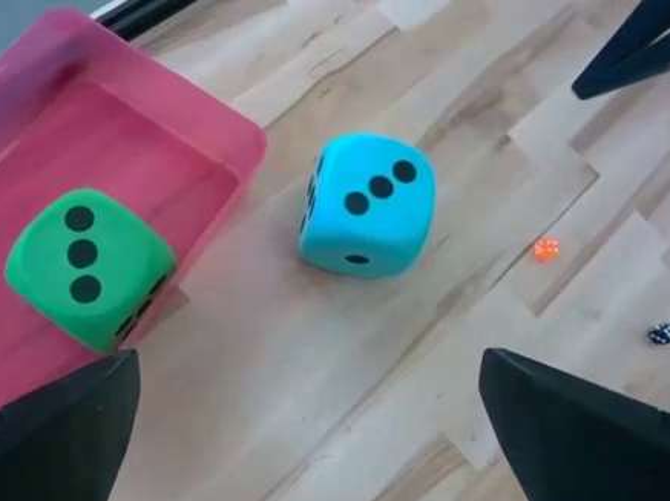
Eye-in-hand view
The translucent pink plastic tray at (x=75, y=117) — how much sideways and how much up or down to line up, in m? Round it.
Left by 0.17 meters and up by 0.04 meters

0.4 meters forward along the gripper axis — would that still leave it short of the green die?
No

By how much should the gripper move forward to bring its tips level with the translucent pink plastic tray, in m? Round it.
Approx. 0.32 meters

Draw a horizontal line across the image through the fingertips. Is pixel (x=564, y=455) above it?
No

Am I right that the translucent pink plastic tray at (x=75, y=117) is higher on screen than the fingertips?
Yes

